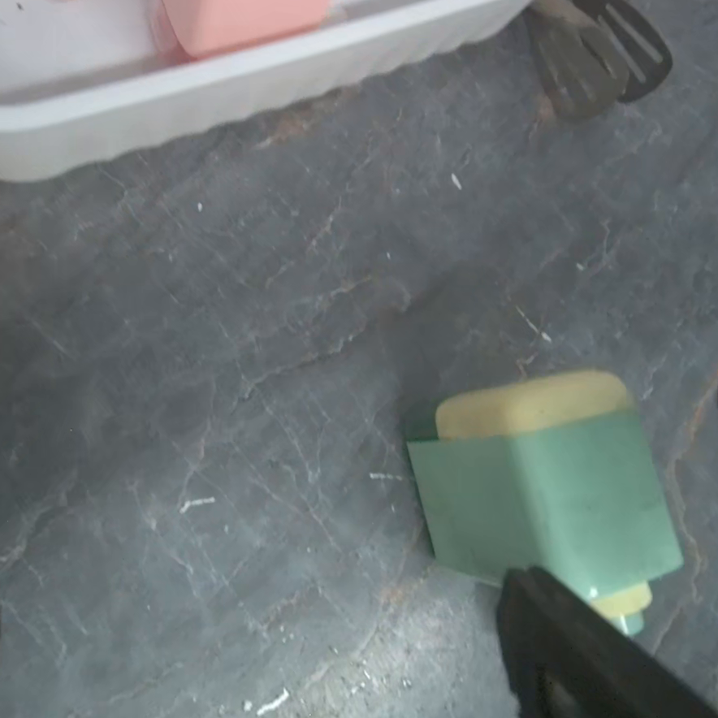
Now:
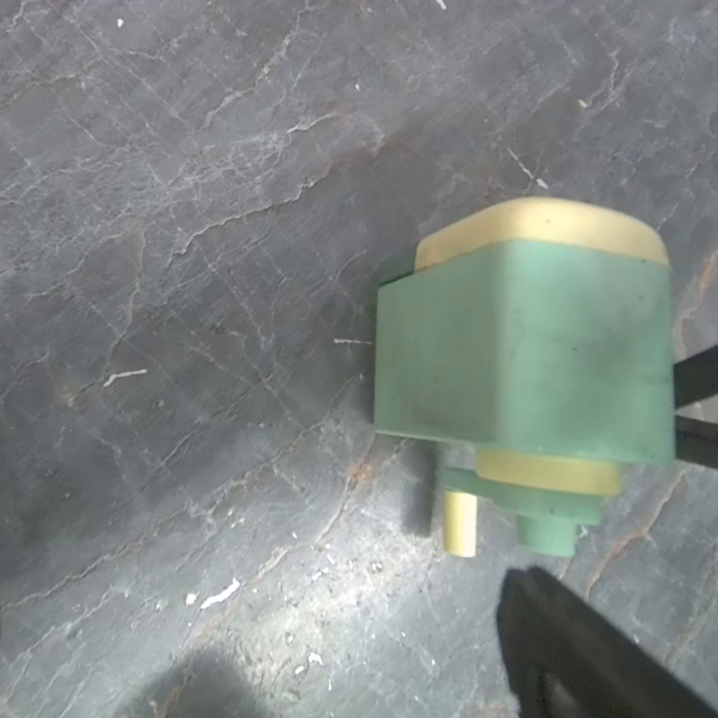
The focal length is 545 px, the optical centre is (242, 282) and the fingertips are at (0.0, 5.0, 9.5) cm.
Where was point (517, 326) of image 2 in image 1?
[543, 503]
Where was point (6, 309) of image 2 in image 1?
[105, 444]
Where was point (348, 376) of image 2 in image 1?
[381, 507]
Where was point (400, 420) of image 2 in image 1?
[461, 564]
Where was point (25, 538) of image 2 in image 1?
[113, 645]
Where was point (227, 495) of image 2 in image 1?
[279, 612]
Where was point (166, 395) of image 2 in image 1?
[230, 521]
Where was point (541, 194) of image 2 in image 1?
[543, 357]
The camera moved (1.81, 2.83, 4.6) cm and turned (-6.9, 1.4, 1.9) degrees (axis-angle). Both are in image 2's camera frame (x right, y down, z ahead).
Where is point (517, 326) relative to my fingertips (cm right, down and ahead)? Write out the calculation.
Match in image 1: (543, 503)
Lens distortion: small, but non-square pixels can throw off triangulation
Depth by eye ≈ 13.9 cm
Right of the camera = (x − centre x) × depth / focal length = (517 − 242) × 13.9 / 545 = 7.0 cm
Down from the camera = (y − centre y) × depth / focal length = (326 − 282) × 13.9 / 545 = 1.1 cm
Offset = (right, down, depth) − fingertips = (7.0, 1.1, 13.9) − (0.0, 5.0, 9.5) = (7.0, -3.9, 4.4) cm
If I closed now, would that point be between the fingertips? no
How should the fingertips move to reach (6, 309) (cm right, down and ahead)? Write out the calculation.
Match in image 1: (105, 444)
Lens distortion: small
With the camera's turn undone = (105, 444) rotated by (6.9, -1.4, -1.9) degrees = (99, 380)
Disparity in x = 99 − 6 = 93 px
Pixels from centre = 99 − 242 = -143 px
Depth = (focal length × move right − pixels from centre × move ahead) / disparity = (545 × 1.81 − (-143) × 4.6) / 93 = (986.45 − (-657.8)) / 93 = 1644.25 / 93 = 17.7 cm
Right of the camera = (x − centre x) × depth / focal length = (6 − 242) × 17.7 / 545 = -7.7 cm
Down from the camera = (y − centre y) × depth / focal length = (309 − 282) × 17.7 / 545 = 0.9 cm
Offset = (right, down, depth) − fingertips = (-7.7, 0.9, 17.7) − (0.0, 5.0, 9.5) = (-7.7, -4.1, 8.2) cm
If I closed now, would that point be between the fingertips? no
